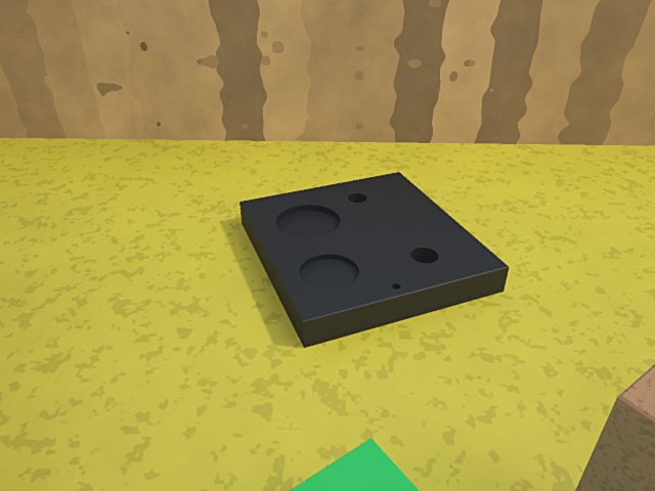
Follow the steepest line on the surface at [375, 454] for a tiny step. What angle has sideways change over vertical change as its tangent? about 90°
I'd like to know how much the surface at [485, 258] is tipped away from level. about 0°
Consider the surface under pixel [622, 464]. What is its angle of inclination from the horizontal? about 90°
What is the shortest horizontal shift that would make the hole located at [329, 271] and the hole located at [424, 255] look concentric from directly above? about 6.6 cm
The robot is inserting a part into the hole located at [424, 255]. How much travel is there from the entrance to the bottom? about 1.2 cm
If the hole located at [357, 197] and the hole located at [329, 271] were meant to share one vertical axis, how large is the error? about 9.9 cm
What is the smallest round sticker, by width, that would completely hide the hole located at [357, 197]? about 1.5 cm
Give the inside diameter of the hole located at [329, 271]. about 3.8 cm
